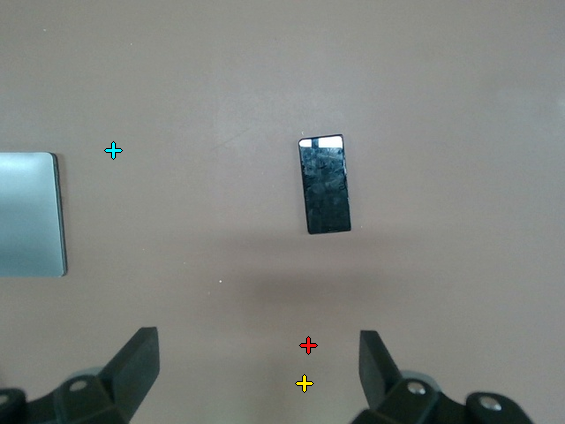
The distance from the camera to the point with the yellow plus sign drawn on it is 0.606 meters.
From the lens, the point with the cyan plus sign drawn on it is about 0.560 meters away.
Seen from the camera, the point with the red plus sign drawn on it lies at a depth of 0.596 meters.
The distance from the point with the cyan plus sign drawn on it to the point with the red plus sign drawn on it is 0.468 meters.
